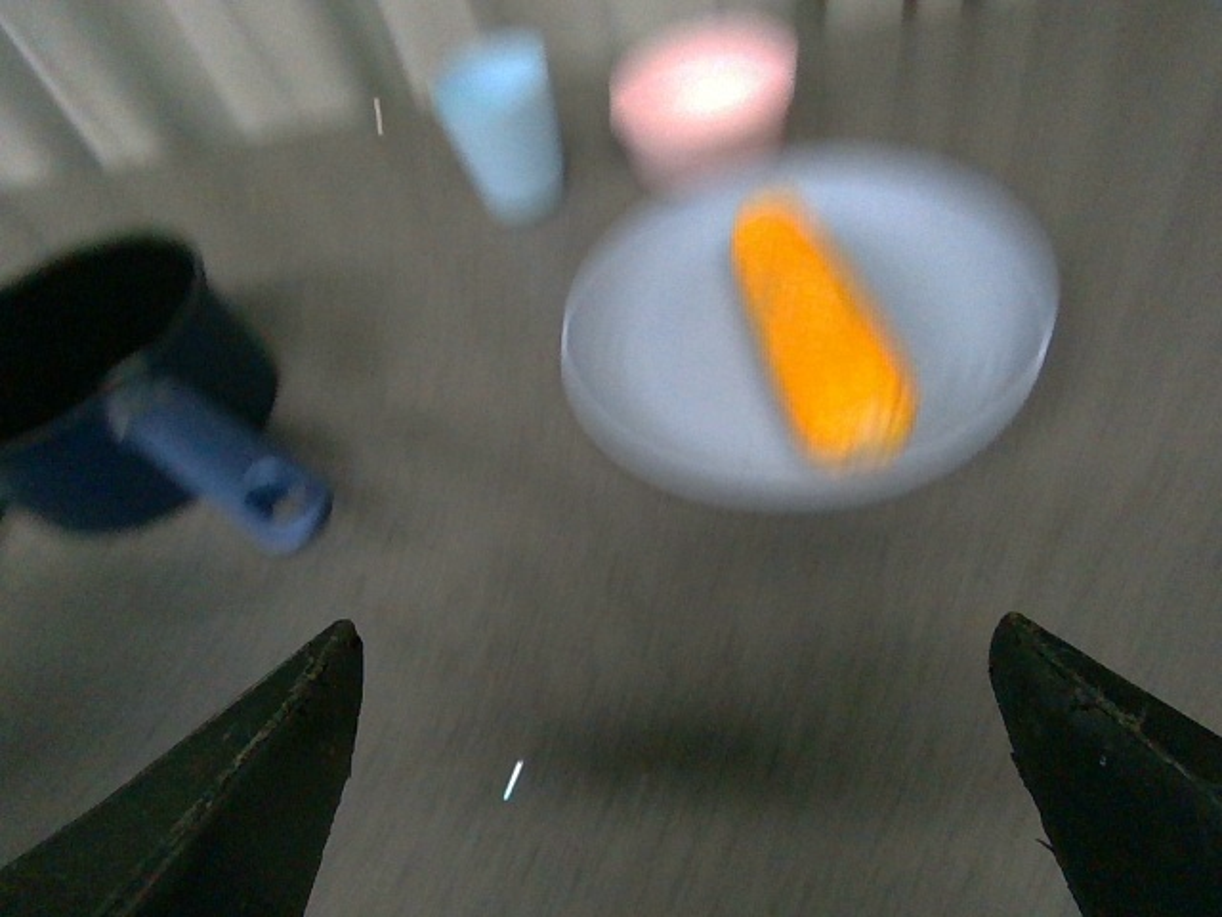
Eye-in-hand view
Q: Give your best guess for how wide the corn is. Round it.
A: Approx. 5 centimetres.
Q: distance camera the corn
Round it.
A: Approx. 31 centimetres.
